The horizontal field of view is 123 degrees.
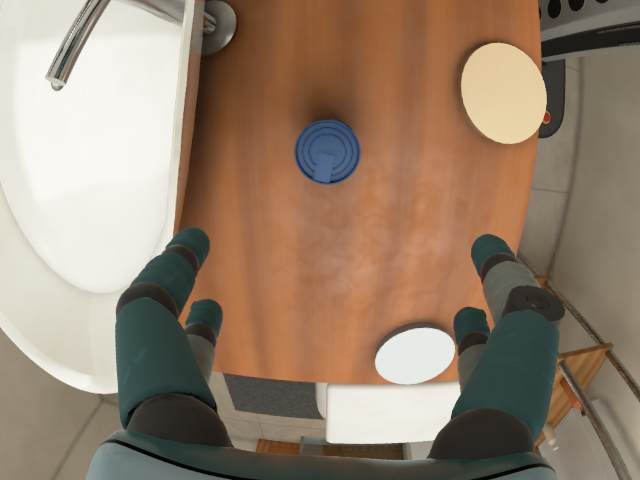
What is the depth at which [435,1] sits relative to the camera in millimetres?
234

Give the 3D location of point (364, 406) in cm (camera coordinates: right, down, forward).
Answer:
(15.6, 58.4, 93.0)

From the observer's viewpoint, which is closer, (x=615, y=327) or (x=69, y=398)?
(x=615, y=327)

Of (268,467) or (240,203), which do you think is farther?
(240,203)

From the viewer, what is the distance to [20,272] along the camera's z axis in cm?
35.1

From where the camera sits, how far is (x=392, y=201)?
0.332 m

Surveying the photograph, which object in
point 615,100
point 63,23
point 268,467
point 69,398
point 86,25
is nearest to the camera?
point 268,467

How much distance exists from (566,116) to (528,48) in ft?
3.863

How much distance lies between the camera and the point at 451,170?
31.1cm

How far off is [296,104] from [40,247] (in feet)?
1.716

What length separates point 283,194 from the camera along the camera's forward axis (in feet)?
1.110

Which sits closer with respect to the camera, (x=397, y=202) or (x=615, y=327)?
(x=397, y=202)

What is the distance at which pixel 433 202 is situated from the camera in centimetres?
32.8

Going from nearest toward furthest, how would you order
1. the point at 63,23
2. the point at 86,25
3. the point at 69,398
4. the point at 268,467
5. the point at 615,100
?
the point at 268,467 < the point at 86,25 < the point at 63,23 < the point at 615,100 < the point at 69,398

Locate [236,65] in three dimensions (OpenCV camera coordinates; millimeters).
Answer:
(-92, -192, 281)

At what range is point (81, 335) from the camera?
360mm

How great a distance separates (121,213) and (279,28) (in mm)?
313

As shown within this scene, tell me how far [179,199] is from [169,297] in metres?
0.158

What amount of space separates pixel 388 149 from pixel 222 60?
211 mm

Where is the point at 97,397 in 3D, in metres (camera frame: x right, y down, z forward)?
(-2.231, 1.579, 2.119)

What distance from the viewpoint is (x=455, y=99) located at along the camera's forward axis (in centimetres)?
27.9

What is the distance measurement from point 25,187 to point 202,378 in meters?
0.601

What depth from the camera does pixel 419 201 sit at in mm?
329
